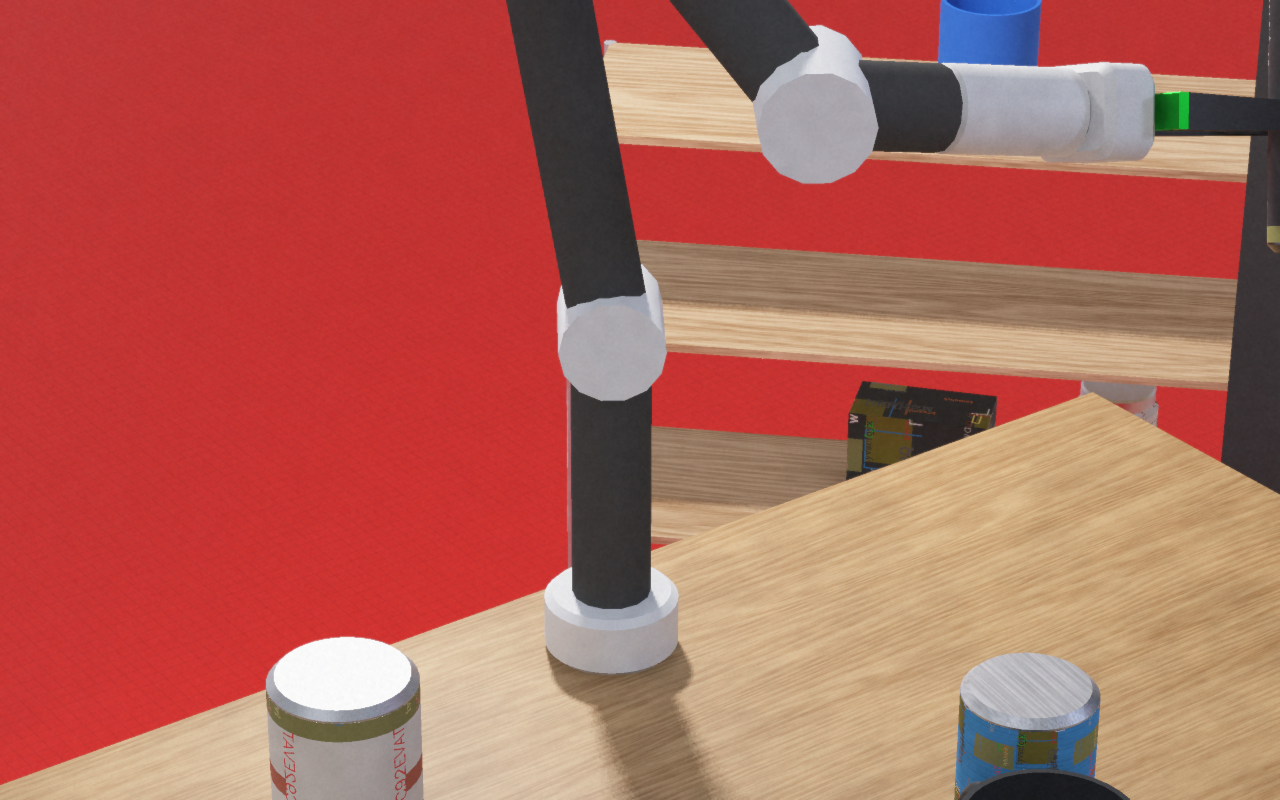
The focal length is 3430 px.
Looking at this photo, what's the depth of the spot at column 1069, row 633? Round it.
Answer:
It's roughly 1.9 meters from the lens.
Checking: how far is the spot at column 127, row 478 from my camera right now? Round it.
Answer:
Somewhere near 4.0 meters.
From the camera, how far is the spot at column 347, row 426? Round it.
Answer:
4.1 meters or so.
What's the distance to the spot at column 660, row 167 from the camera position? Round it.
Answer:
Close to 4.8 meters.
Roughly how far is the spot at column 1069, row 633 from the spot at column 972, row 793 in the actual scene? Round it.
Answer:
Just about 0.4 meters.
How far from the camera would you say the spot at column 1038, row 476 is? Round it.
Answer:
Looks like 2.1 meters.
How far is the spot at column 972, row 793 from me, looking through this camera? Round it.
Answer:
It's roughly 1.6 meters from the lens.
